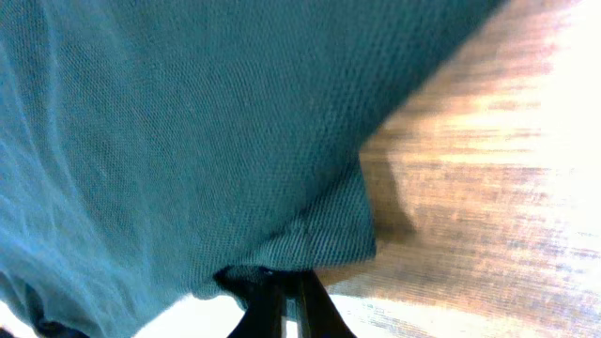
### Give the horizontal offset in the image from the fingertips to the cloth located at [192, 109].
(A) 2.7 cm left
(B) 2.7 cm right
A

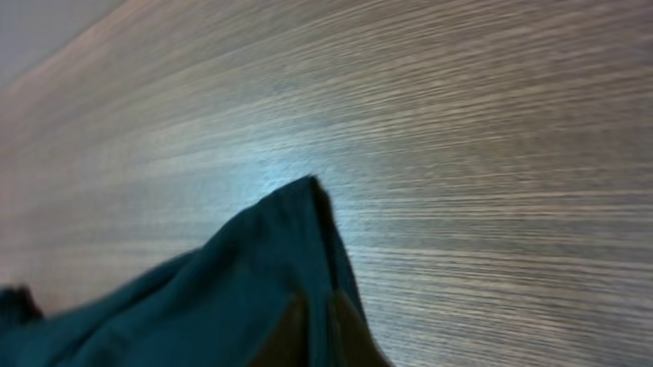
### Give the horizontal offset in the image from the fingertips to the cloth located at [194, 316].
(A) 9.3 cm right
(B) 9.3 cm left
B

